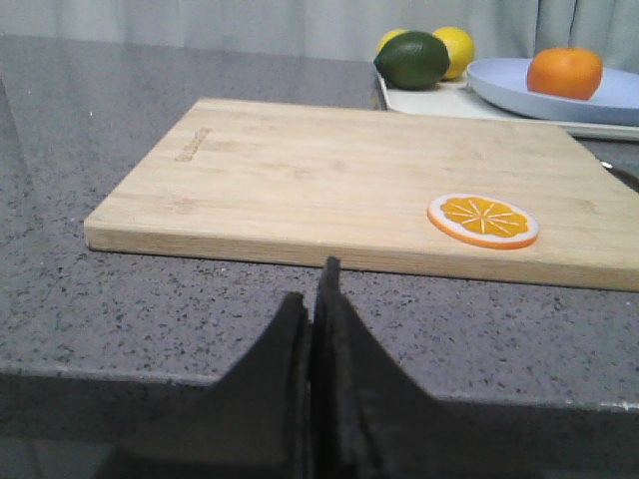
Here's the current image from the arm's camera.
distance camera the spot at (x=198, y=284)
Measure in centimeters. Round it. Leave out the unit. 24
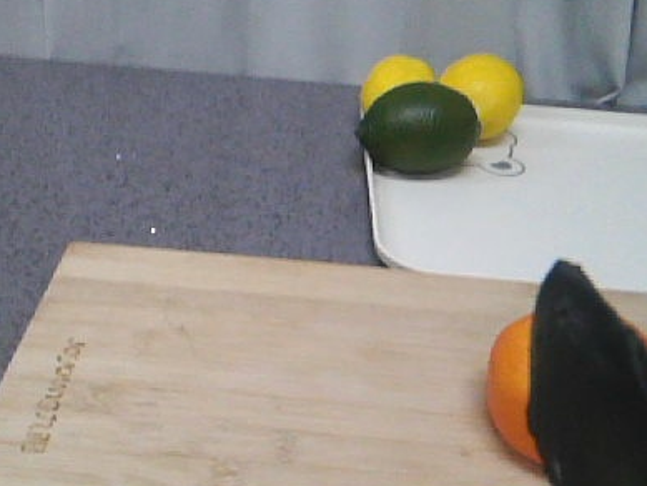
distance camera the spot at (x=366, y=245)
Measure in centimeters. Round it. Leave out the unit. 53
